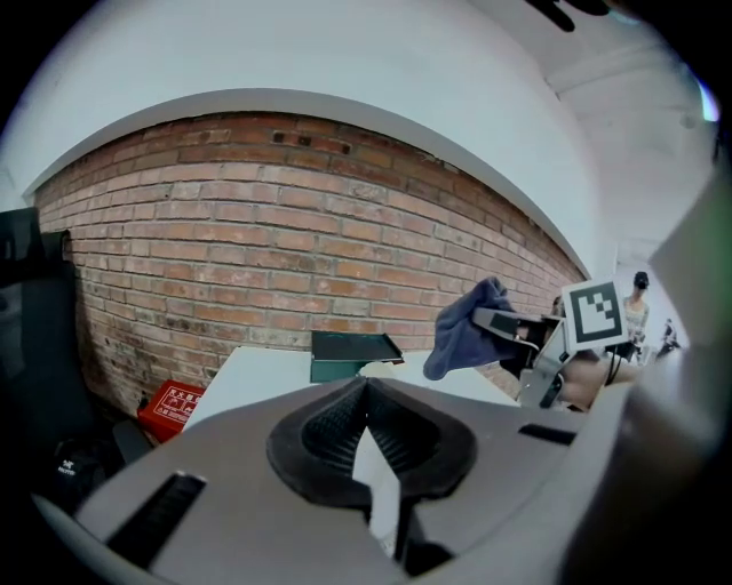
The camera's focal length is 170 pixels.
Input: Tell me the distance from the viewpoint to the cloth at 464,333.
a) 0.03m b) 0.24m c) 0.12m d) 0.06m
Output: b
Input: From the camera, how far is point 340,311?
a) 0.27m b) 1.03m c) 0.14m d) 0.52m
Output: d
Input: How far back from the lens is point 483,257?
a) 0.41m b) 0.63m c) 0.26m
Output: b
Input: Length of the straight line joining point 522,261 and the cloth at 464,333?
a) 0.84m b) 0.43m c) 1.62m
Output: a
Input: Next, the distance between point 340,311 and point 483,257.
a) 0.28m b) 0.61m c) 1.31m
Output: b
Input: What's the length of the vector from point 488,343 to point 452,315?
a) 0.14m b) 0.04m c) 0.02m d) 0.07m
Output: d
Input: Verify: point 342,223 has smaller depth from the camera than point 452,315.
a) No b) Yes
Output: a
